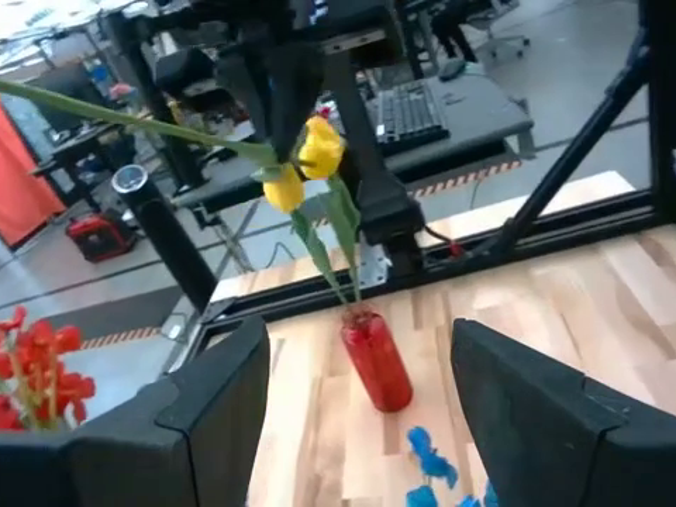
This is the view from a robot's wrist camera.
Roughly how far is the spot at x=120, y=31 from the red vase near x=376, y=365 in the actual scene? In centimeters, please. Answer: 87.8
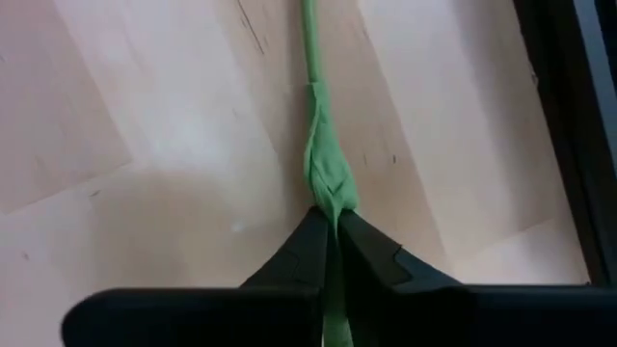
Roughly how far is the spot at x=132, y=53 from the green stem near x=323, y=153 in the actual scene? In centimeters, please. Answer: 6.4
